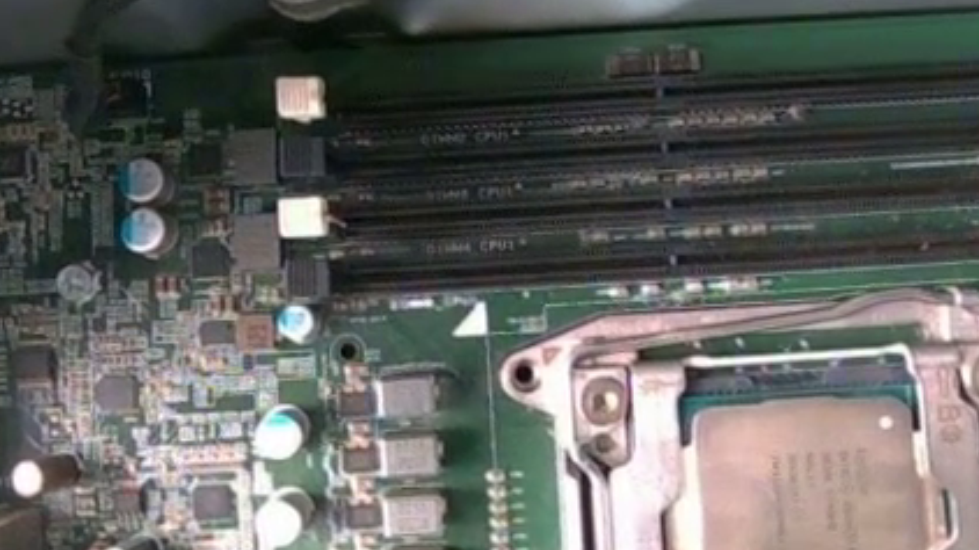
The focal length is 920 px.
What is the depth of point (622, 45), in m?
0.172
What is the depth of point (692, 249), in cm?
16.8
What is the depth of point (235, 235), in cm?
16.8
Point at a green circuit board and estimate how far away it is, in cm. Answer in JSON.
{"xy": [182, 449], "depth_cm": 16.8}
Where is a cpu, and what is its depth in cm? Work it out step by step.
Location: (806, 523)
Edges: (666, 525), (924, 525)
Size in pixels = 924 - 666 = 258 px
Actual size ≈ 4.5 cm
Distance = focal length × actual size / size in pixels = 920 × 4.5 / 258 = 16.0 cm
